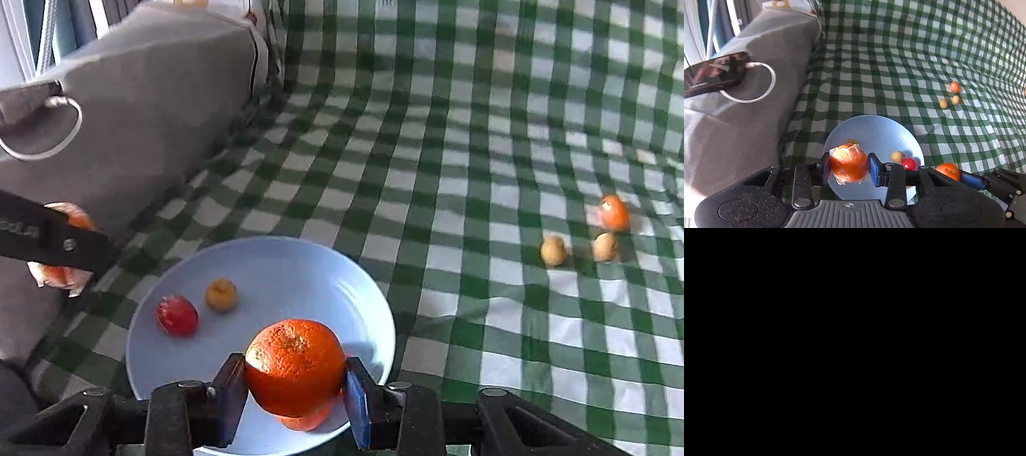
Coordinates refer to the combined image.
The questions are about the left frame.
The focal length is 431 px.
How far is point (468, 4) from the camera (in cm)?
50.0
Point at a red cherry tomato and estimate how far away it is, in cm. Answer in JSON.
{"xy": [176, 316], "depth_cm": 31.7}
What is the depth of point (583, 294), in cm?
33.3
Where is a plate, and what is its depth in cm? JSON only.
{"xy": [301, 266], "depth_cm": 36.2}
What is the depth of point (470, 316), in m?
0.329
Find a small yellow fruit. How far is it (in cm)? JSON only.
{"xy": [221, 294], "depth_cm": 33.7}
